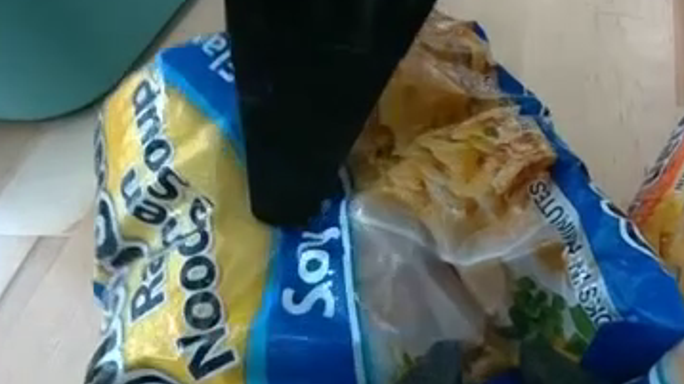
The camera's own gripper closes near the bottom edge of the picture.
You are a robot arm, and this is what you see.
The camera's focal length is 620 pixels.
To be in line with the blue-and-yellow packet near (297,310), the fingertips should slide 3.2 cm left.
